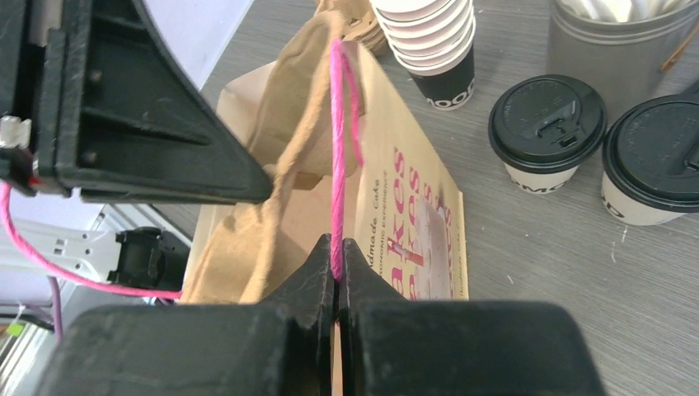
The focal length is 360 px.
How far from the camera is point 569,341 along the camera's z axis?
0.03 metres

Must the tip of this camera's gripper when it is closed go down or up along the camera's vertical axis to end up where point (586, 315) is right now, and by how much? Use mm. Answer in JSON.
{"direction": "down", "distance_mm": 90}

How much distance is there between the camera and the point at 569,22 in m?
0.28

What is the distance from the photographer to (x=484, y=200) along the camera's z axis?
16.24 inches

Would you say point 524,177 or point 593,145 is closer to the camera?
point 593,145

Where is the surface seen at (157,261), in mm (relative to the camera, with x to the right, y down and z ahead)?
(-263, 82, 498)

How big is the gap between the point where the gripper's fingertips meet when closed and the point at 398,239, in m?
0.06

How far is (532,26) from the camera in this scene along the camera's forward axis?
0.45 m

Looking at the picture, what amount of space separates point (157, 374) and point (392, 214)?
6.84 inches

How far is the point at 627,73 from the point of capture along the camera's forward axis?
299mm

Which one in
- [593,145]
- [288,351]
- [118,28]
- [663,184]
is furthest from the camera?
[593,145]

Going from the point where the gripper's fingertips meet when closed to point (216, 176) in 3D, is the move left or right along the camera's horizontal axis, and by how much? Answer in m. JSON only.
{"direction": "left", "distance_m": 0.053}

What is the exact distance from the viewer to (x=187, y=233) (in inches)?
24.16

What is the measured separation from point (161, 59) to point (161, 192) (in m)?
0.05

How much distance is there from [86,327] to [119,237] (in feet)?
1.65

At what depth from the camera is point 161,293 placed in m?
0.46

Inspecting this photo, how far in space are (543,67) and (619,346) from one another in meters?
0.31

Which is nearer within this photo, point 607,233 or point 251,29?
point 607,233

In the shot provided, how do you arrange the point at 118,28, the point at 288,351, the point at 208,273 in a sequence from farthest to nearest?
1. the point at 208,273
2. the point at 118,28
3. the point at 288,351

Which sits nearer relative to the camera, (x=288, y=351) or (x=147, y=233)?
(x=288, y=351)

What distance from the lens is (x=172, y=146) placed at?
0.15 metres

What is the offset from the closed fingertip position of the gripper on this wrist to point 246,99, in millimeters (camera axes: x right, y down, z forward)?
(-67, -91, 101)

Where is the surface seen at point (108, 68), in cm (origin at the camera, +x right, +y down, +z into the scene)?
(-8.8, -5.0, 13.1)

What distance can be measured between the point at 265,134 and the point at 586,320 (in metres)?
0.34

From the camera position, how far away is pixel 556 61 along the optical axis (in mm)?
336

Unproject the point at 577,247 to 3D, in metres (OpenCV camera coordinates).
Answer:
(0.236, 0.046, 0.359)

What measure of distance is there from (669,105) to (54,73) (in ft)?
1.20
